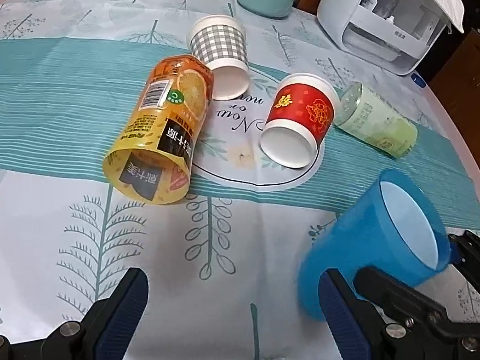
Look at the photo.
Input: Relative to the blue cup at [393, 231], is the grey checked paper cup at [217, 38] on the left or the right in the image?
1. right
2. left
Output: 2
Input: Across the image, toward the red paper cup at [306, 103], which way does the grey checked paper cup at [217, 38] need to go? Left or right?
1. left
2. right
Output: 2
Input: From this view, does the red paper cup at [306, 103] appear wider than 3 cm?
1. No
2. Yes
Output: 2
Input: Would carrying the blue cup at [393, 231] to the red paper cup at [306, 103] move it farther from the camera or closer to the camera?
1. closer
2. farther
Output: 2
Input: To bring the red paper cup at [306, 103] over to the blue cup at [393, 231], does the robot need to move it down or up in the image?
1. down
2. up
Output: 1
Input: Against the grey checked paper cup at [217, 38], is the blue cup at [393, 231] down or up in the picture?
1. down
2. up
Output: 1
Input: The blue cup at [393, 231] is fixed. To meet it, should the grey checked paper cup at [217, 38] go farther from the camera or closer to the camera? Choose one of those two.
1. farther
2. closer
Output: 2
